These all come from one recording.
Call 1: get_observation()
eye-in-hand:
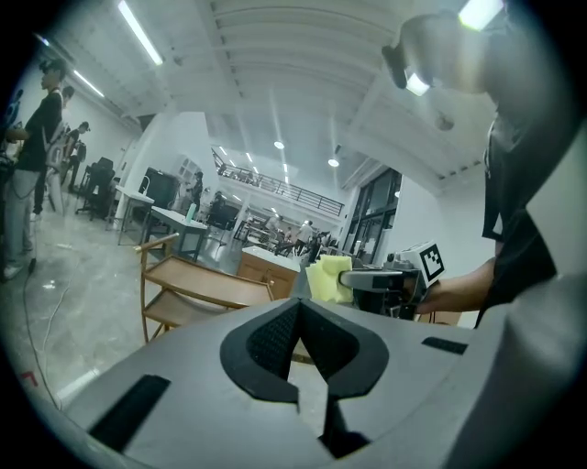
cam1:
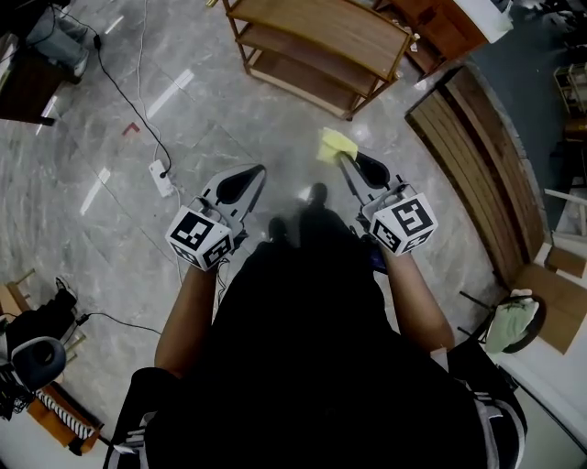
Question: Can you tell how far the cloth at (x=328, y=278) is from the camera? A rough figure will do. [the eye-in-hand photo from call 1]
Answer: 0.2 meters

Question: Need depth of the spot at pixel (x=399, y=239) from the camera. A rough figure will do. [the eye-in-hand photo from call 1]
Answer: 2.6 meters

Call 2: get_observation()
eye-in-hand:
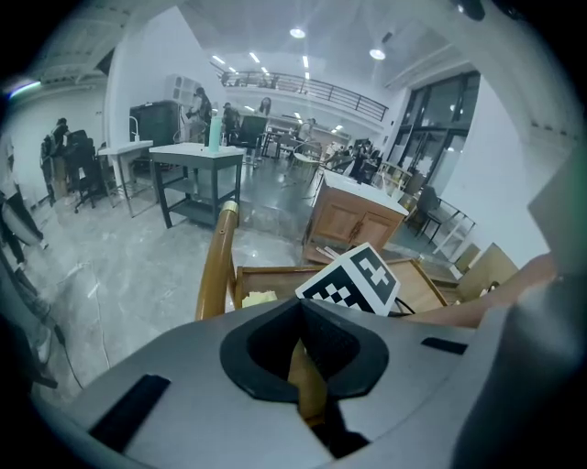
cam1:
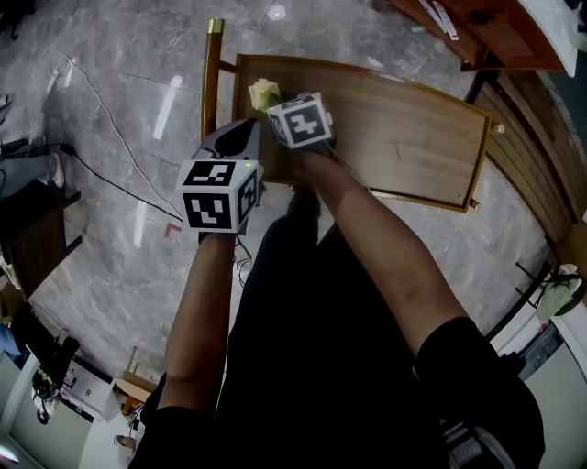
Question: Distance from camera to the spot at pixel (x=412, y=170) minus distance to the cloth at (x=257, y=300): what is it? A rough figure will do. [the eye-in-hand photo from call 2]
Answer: 3.0 meters

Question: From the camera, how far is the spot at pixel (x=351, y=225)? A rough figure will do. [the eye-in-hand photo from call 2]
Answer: 0.9 meters

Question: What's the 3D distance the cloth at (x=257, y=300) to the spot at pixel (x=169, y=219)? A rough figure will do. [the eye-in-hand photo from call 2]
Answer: 1.5 meters

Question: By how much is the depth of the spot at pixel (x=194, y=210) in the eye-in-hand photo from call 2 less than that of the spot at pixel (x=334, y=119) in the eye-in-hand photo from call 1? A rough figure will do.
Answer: 0.4 meters

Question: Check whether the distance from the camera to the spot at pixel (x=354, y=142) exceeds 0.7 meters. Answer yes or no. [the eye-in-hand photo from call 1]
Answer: yes

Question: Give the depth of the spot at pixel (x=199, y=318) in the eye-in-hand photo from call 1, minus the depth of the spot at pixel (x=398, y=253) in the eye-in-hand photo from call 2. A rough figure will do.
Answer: -0.8 meters

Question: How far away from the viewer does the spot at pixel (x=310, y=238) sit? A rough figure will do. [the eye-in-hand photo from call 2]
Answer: 1.0 meters

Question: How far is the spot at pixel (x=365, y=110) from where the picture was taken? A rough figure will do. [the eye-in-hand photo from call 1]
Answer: 1.3 meters

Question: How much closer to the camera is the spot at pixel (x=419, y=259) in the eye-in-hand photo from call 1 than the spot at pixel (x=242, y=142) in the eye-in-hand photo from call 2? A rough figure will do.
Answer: 1.9 meters

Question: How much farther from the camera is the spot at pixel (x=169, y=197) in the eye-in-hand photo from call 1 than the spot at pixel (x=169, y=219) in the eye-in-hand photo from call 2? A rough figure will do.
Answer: 1.1 meters

